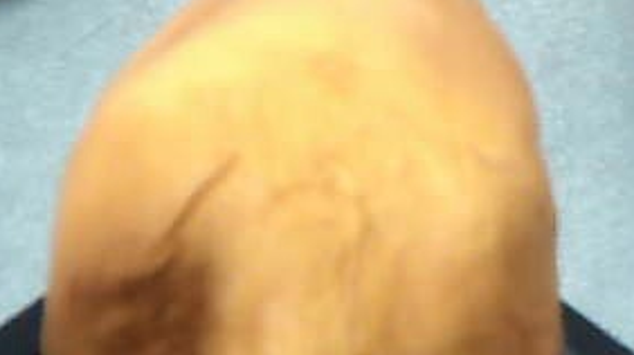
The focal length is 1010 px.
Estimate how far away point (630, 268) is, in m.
0.357
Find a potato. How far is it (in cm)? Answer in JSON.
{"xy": [302, 313], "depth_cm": 8.3}
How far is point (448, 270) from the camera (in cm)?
8.6
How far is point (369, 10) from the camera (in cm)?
9.6
